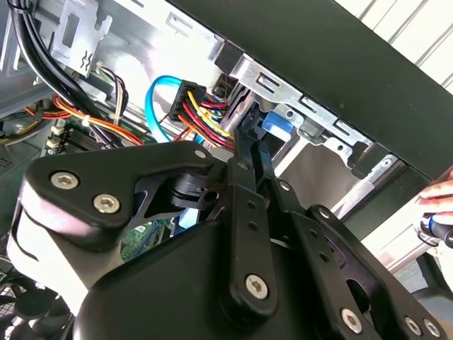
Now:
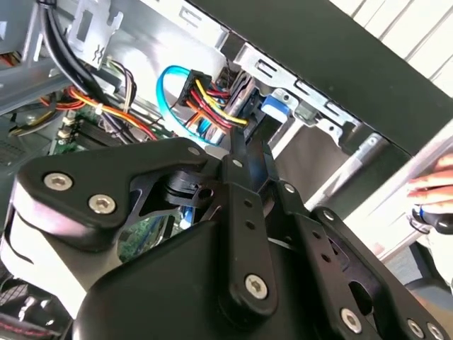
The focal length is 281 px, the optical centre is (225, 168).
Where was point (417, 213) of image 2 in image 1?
[426, 225]
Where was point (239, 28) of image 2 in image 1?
[235, 38]
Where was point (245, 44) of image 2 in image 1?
[243, 55]
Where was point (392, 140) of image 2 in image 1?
[409, 162]
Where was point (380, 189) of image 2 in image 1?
[394, 215]
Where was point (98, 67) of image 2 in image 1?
[86, 75]
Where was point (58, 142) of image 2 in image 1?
[47, 151]
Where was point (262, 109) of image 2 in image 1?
[263, 126]
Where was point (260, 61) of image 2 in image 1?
[260, 74]
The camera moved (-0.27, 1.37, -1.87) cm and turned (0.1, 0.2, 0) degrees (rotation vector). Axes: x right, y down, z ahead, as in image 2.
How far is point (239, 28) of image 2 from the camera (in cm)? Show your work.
In image 1: (235, 38)
Lens distortion: small
Without the rotation = (235, 38) rotated by (-0.1, -0.2, 0) degrees = (234, 39)
Parallax in y = 39 - 28 = 11 px
Pixels from centre = 39 - 168 = -129 px
Depth = (focal length * move down - pixels from centre * move ahead) / parallax = (281 * 1.37 - (-129) * (-1.87)) / 11 = (384.97 - 241.23) / 11 = 143.74 / 11 = 13.1 cm
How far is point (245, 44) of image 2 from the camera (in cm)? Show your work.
In image 1: (243, 55)
Lens distortion: small
Without the rotation = (243, 55) rotated by (-0.1, -0.2, 0) degrees = (242, 56)
Parallax in y = 56 - 44 = 12 px
Pixels from centre = 56 - 168 = -112 px
Depth = (focal length * move down - pixels from centre * move ahead) / parallax = (281 * 1.37 - (-112) * (-1.87)) / 12 = (384.97 - 209.44) / 12 = 175.53 / 12 = 14.6 cm
